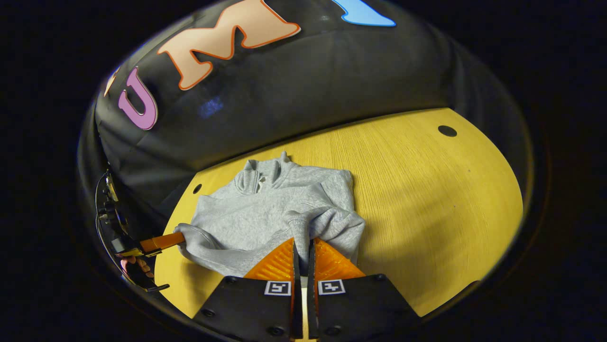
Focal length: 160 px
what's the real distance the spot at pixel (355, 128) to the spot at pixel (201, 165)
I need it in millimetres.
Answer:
~589 millimetres
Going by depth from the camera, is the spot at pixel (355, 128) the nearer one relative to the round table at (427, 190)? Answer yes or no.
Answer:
No
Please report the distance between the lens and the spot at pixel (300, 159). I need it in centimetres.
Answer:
Close to 37.1 centimetres.
